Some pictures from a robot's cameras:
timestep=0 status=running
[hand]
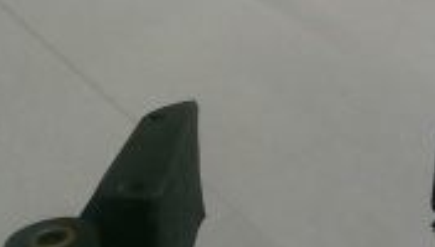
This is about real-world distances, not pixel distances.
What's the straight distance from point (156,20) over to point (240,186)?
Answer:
8.1 cm.
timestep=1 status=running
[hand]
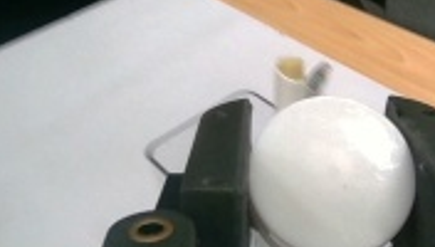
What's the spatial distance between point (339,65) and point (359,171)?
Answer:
36.3 cm.
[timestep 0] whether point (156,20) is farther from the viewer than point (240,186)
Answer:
Yes.
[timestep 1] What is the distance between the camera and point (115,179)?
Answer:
38.2 cm.
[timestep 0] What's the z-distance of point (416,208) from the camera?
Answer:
16.2 cm.
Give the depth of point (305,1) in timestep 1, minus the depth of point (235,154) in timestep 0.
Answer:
38.7 cm.
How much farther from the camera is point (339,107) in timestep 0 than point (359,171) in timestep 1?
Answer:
10.2 cm.
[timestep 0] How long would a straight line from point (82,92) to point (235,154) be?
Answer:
5.9 cm.
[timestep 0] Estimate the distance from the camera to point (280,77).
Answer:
19.5 cm.
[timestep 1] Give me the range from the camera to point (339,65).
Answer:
43.4 cm.
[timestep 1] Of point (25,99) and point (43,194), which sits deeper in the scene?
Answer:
Point (25,99).
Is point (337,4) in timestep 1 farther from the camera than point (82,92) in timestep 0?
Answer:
Yes.
